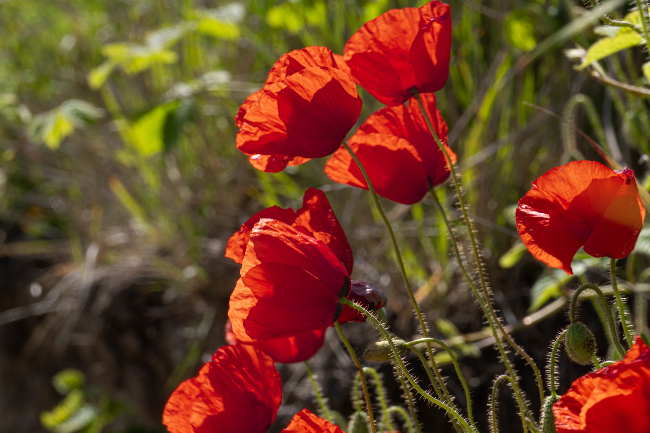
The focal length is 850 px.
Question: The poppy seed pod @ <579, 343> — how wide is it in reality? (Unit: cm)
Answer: approx. 1.3 cm

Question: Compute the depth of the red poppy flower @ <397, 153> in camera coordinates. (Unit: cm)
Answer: approx. 40.9 cm

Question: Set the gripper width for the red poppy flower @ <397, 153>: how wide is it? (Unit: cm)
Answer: approx. 6.1 cm

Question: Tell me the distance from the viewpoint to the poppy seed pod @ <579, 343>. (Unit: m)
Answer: approx. 0.341 m

